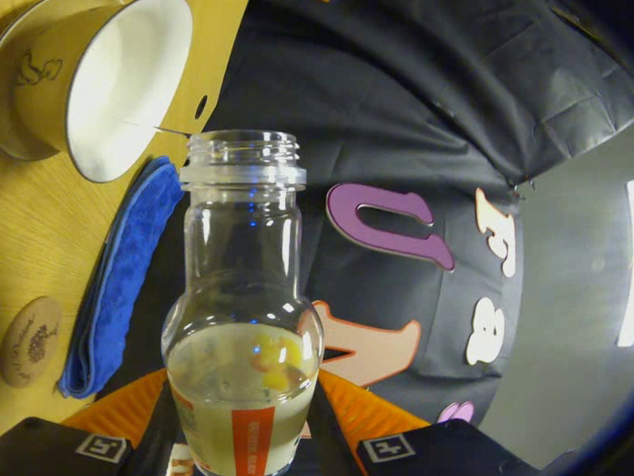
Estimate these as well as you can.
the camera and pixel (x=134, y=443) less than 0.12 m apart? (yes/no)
Yes
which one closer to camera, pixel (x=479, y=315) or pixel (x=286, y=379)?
Pixel (x=286, y=379)
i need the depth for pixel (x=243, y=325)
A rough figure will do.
0.08 m
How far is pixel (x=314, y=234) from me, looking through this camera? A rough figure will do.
0.61 m
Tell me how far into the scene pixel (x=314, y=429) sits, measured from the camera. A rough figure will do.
0.10 m
